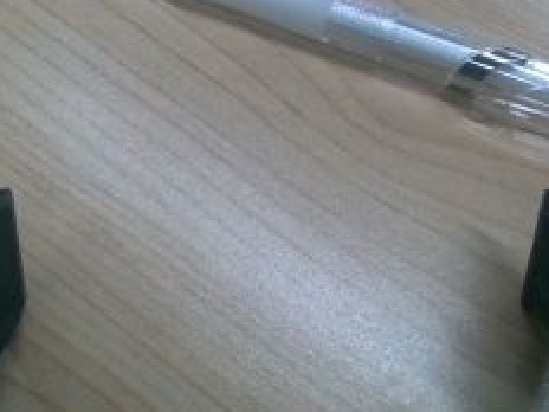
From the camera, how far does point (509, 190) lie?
11.1cm

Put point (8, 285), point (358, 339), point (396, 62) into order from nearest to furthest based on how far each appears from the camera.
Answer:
point (8, 285) → point (358, 339) → point (396, 62)

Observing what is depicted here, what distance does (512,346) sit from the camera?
99mm

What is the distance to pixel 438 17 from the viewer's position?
0.423 ft

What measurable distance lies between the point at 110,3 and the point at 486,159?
0.096m

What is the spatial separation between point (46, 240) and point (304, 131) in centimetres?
5.8

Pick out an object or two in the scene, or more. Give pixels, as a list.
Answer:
- clear pen (438, 53)

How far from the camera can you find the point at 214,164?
0.354 ft

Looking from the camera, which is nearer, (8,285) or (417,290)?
(8,285)

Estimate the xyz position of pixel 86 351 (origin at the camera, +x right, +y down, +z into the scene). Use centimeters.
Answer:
(-3.4, 2.6, 9.1)

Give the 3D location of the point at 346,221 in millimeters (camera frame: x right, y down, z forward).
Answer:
(14, 3, 106)

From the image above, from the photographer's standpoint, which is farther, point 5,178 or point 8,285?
point 5,178

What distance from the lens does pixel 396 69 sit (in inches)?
4.77

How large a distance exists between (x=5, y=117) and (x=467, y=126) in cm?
10.2

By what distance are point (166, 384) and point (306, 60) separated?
77 mm

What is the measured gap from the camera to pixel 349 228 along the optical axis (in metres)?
0.105

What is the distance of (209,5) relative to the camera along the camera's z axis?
12.5cm

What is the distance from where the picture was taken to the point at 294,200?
106 millimetres
